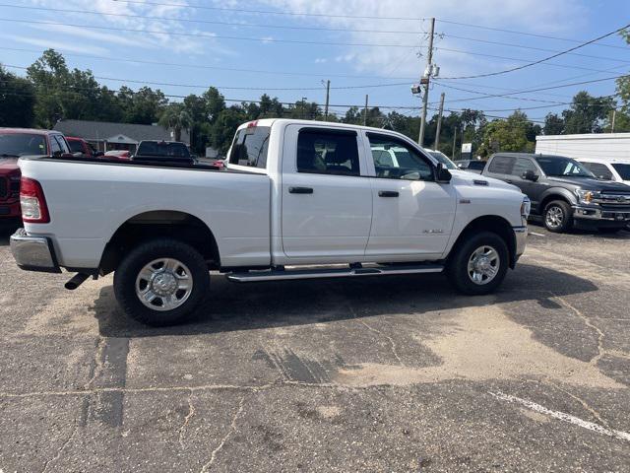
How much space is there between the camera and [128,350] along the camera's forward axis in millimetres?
4273

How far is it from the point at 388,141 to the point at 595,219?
27.0ft

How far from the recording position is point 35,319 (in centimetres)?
493

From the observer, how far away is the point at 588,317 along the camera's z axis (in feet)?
18.7

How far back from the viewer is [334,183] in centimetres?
520

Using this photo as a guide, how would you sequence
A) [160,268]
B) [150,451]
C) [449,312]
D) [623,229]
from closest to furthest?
[150,451]
[160,268]
[449,312]
[623,229]

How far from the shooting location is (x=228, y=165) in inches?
248

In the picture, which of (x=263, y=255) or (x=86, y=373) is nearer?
(x=86, y=373)

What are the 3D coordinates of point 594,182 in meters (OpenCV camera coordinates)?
(6.84, -1.32, 12.01)

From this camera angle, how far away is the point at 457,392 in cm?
375

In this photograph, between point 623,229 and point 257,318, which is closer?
point 257,318

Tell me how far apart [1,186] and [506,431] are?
327 inches

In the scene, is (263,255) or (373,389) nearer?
(373,389)

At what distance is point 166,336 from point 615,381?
393 centimetres

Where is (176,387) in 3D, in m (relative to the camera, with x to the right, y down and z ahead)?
(-1.03, 1.13, 3.65)

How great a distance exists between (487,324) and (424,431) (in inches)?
93.9

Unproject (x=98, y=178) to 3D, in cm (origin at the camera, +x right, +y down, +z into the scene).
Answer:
(-189, -50, 429)

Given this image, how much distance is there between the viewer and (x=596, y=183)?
469 inches

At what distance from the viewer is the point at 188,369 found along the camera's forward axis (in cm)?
396

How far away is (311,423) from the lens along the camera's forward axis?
10.7ft

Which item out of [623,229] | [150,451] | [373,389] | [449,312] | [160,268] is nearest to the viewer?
[150,451]

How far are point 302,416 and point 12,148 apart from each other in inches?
357

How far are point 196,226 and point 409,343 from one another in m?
2.39
